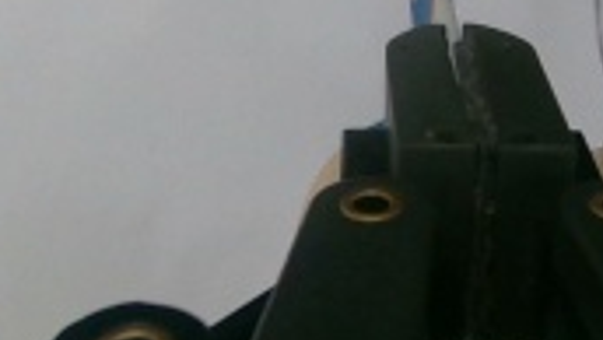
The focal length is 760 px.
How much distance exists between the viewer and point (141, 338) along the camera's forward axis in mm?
69

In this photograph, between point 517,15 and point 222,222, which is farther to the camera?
point 517,15

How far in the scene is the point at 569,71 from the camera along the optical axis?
29.3cm

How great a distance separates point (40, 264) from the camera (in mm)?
280

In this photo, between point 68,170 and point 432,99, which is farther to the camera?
point 68,170

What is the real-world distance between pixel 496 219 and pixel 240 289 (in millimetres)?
191

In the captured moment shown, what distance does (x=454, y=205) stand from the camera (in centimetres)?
8.8

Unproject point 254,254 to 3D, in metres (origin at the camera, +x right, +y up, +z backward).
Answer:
(-0.015, -0.029, -0.275)

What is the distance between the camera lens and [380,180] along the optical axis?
0.278 ft

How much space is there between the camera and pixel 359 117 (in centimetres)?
29.2

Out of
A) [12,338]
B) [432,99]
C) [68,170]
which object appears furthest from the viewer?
[68,170]

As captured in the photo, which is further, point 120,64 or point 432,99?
point 120,64

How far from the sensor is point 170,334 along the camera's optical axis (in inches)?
2.70

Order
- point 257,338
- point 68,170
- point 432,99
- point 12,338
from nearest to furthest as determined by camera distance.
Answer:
point 257,338 → point 432,99 → point 12,338 → point 68,170

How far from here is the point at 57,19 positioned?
0.317 metres

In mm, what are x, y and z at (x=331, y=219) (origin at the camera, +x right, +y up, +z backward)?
(3, -5, -78)

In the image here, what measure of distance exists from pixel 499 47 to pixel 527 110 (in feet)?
0.092

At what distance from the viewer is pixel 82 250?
28.0cm

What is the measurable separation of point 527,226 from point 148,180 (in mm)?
217

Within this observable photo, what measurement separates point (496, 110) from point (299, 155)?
195mm

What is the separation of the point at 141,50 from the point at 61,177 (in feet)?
0.189

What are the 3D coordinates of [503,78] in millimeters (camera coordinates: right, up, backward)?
(28, 13, -104)
